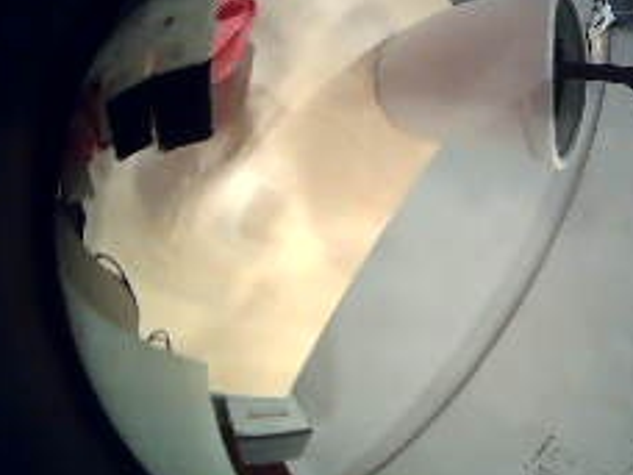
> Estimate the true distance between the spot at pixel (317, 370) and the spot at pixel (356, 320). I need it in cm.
Roughly 41.7cm.
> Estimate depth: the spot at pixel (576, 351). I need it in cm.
Roughly 19.7cm.
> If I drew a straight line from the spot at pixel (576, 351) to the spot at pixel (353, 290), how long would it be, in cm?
Roughly 90.6cm.
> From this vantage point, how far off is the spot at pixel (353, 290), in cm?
Roughly 100.0cm.
